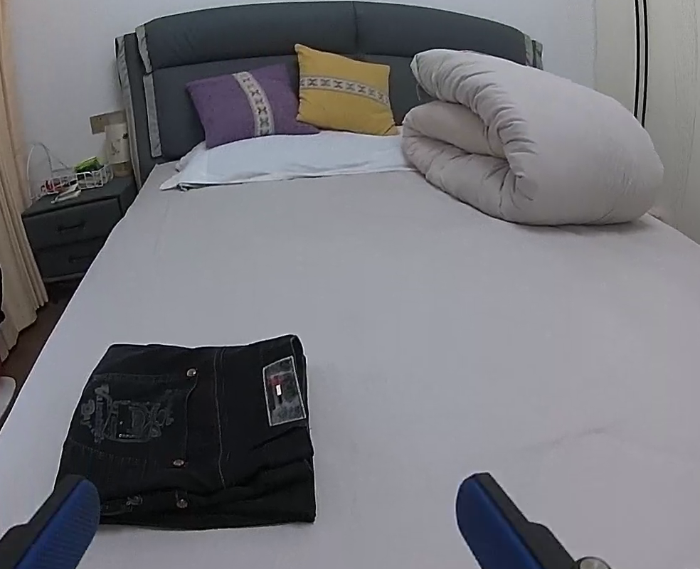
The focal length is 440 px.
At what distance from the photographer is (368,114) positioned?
5.378 feet

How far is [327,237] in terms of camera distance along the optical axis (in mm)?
905

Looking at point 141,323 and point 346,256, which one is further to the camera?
point 346,256

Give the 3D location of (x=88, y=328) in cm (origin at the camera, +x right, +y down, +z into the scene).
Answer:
(-41.1, 6.1, 59.8)

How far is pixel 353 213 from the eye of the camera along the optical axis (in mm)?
1046

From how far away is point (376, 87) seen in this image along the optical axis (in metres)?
1.714

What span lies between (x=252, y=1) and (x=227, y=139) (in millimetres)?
793

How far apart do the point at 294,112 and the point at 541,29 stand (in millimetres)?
1668

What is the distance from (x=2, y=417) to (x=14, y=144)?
119.0 cm

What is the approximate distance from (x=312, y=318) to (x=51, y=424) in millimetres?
387

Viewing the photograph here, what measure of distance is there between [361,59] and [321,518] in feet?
6.174

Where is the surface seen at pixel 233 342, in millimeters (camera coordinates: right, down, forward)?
(-158, 78, 576)

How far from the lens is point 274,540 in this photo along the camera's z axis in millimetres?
309

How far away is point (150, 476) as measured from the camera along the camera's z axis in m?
0.315

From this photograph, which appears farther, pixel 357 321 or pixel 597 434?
pixel 357 321

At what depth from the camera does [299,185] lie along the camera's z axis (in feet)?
4.182

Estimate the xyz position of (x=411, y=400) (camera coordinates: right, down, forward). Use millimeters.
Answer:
(72, 129, 482)

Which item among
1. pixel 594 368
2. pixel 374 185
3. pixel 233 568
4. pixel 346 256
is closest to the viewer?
pixel 233 568

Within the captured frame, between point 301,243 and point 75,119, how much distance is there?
1503mm

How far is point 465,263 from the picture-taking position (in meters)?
0.820

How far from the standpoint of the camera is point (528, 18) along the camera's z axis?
199.7 cm

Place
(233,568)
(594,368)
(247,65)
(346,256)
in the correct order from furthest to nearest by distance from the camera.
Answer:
(247,65) > (346,256) > (594,368) > (233,568)

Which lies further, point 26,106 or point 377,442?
point 26,106
